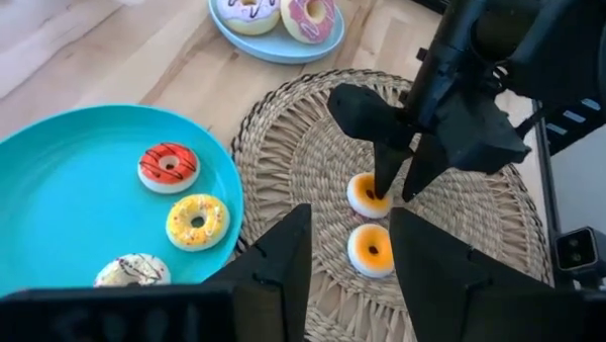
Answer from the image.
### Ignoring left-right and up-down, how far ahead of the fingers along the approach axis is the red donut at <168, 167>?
167 mm

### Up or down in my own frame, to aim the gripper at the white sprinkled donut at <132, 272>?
Down

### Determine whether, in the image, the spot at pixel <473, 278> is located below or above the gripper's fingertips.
Below

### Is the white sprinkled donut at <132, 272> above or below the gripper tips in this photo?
Below

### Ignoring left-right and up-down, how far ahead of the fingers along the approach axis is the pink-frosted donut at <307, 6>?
385 mm

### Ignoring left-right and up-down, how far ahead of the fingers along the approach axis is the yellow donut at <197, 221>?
146 mm

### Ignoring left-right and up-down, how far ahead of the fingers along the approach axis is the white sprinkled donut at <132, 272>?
94 mm

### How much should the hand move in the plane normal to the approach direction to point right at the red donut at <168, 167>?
147 mm left / 44 mm down

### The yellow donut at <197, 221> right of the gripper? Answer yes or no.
No

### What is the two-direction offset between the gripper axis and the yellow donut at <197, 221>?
119 mm left / 85 mm down

